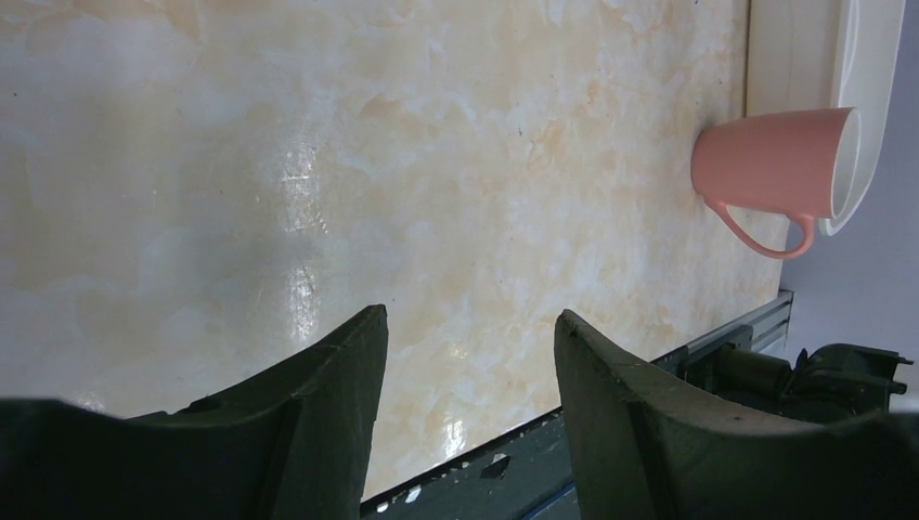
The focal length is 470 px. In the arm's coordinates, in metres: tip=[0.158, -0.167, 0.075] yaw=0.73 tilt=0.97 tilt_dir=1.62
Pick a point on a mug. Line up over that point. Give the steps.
Mug: pixel (774, 159)
Going straight down, the gripper lands at: (358, 285)
Offset right in the image ≈ 0.313 m
Offset up in the image ≈ 0.060 m
Image right, in the arm's axes = (cos(yaw), sin(yaw)) = (cos(0.73), sin(0.73)) = (0.745, 0.667)
Image up, in the arm's axes = (-sin(yaw), cos(yaw)) = (-0.667, 0.745)
Move = offset right × image right + offset up × image up = 0.313 × (0.745, 0.667) + 0.060 × (-0.667, 0.745) = (0.193, 0.253) m
New position = tip + move = (0.158, -0.167) + (0.193, 0.253) = (0.351, 0.086) m
Distance to move = √(0.193² + 0.253²) = 0.318 m
Lined up before the move (within 0.02 m)? 0.318 ≥ 0.02, so no
